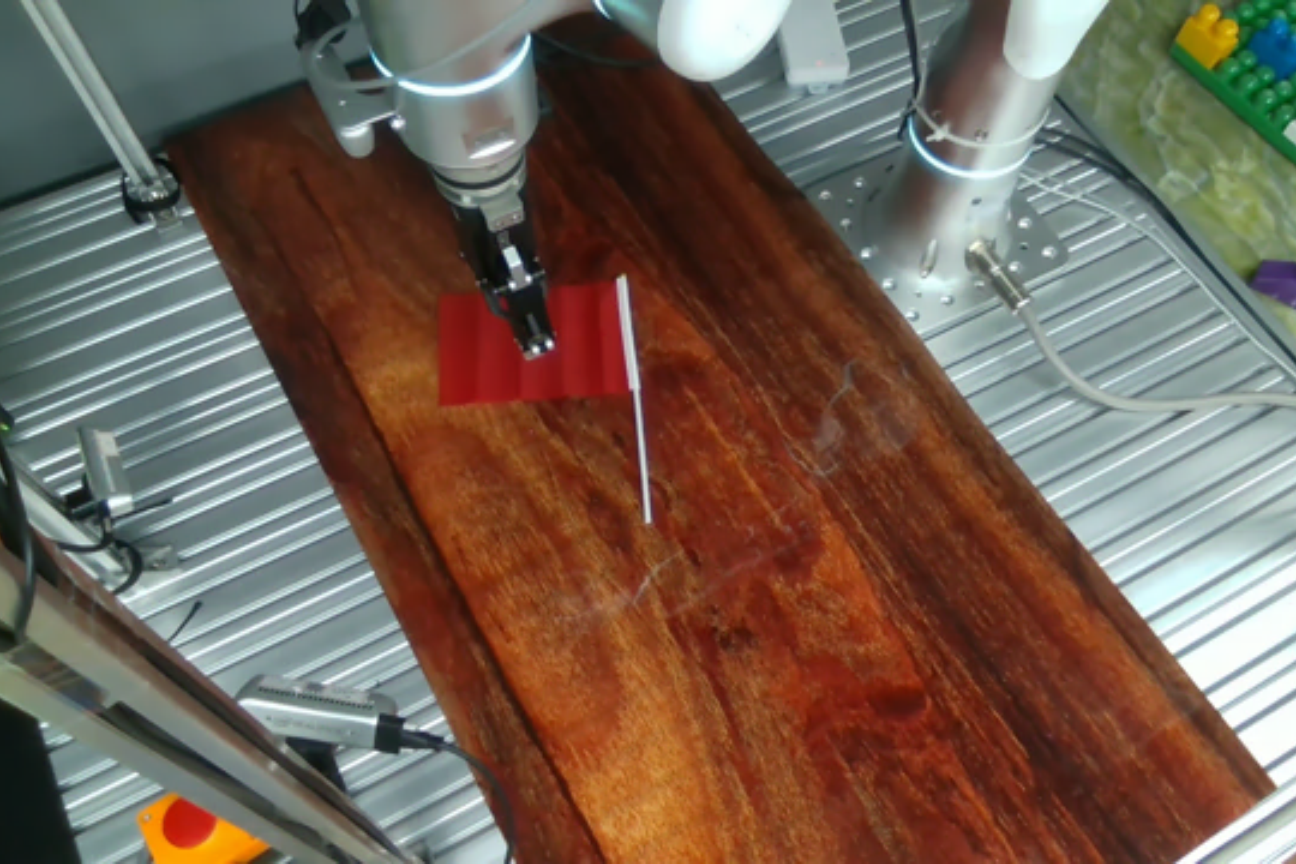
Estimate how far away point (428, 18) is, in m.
0.628
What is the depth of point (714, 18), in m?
0.616
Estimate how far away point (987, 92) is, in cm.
98.6
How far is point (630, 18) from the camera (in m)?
0.641
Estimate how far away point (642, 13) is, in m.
0.629
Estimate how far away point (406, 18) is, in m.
0.629
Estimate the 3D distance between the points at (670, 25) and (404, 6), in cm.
15.0
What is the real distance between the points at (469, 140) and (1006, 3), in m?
0.463
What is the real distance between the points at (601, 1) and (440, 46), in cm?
9.8
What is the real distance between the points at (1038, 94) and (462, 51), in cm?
56.6
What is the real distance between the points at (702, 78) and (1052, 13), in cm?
38.7
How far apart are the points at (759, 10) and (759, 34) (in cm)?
1.9
